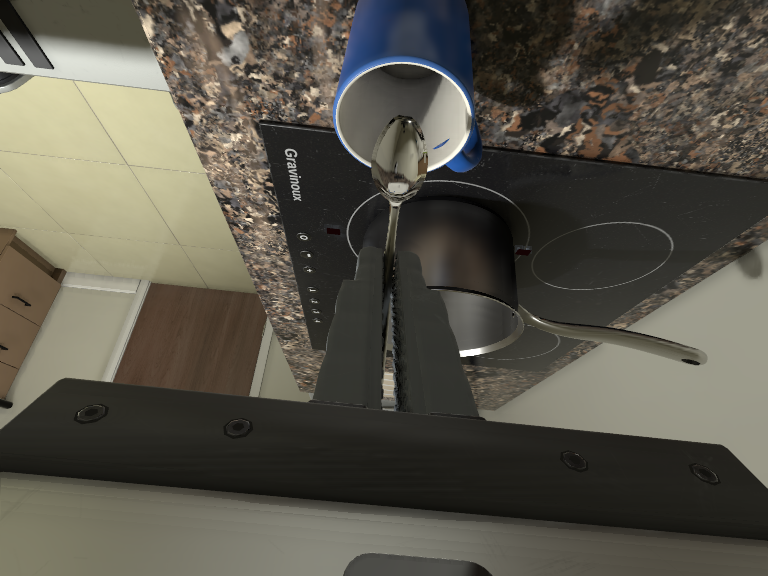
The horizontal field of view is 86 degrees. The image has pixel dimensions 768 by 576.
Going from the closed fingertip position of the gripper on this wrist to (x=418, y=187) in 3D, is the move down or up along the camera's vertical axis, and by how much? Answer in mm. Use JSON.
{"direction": "up", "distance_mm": 42}

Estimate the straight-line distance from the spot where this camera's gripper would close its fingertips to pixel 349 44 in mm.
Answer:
134

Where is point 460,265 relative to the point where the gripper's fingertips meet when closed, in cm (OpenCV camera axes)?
(6.8, -1.2, 16.7)

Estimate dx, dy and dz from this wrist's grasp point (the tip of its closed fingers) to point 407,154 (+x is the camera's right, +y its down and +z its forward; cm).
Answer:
(1.1, -6.1, 0.8)

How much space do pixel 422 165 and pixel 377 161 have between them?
2.3 cm

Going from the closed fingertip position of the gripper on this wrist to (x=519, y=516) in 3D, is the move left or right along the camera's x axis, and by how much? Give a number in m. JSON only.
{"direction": "right", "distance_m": 0.019}

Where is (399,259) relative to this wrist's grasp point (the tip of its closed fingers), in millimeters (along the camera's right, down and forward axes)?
(6, -5, -17)

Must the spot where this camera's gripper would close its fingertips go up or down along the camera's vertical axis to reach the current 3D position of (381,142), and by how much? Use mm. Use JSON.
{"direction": "up", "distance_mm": 66}

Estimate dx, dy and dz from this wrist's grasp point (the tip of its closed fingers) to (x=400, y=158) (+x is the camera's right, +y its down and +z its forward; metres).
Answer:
(0.007, -0.059, 0.008)

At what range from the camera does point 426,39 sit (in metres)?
0.21

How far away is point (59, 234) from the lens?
7.400ft

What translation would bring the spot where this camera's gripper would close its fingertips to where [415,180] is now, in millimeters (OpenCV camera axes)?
(15, -47, 4)

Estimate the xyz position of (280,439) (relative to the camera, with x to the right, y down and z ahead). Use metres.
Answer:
(-0.017, 0.025, 0.069)

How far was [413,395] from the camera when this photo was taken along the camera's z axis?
10.2 centimetres

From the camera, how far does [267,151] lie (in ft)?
1.25

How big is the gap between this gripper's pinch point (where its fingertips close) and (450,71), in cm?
10.3

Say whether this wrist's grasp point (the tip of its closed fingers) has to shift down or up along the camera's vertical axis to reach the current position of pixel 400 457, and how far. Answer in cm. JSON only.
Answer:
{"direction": "down", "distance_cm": 3.6}

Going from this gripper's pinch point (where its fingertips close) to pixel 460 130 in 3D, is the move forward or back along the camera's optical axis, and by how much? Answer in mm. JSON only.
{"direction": "forward", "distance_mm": 38}

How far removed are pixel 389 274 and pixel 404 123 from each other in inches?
3.10
